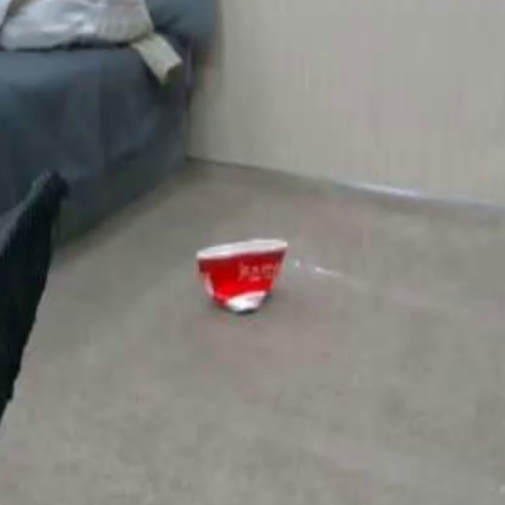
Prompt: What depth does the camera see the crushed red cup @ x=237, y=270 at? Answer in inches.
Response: ~40.6 inches

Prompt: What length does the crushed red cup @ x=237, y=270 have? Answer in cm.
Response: ~13.3 centimeters

